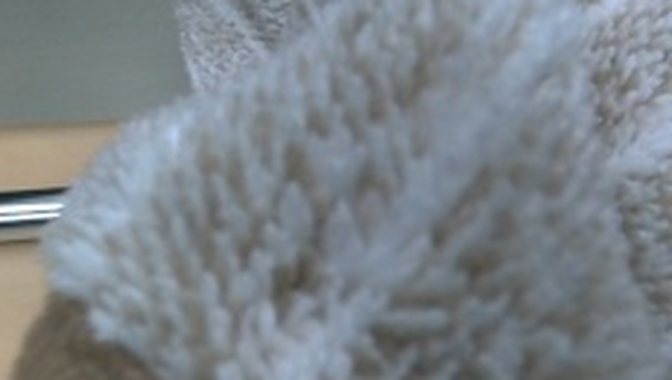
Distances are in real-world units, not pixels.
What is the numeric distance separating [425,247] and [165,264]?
2.5 cm

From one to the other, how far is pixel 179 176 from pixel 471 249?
0.029 metres

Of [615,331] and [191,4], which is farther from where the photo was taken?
[191,4]

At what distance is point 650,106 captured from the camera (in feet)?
0.233

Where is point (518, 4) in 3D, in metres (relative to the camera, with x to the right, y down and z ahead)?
(0.020, -0.020, 0.068)

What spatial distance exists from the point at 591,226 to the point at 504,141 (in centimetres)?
1.3

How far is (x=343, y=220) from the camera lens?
0.061 m

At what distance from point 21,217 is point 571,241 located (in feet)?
0.374

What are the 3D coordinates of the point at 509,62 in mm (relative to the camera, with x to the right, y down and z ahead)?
(18, -13, 66)

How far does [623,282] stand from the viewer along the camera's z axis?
2.52 inches

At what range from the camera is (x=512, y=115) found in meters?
0.064

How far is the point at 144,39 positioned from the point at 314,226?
12.6 centimetres

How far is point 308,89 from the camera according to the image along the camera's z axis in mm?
65

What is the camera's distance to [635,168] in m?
0.070

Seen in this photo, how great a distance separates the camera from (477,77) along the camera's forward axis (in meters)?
0.065

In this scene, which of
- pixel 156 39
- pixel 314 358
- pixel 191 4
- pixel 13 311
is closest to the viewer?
pixel 314 358

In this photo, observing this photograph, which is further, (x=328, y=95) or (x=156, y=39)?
(x=156, y=39)

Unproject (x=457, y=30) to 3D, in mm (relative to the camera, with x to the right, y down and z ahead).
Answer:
(13, -17, 66)

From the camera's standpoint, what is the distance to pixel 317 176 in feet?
0.204

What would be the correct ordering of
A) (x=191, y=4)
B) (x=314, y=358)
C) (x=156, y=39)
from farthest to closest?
(x=156, y=39), (x=191, y=4), (x=314, y=358)

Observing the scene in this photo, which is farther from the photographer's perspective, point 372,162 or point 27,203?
point 27,203

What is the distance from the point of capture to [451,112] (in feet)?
0.209
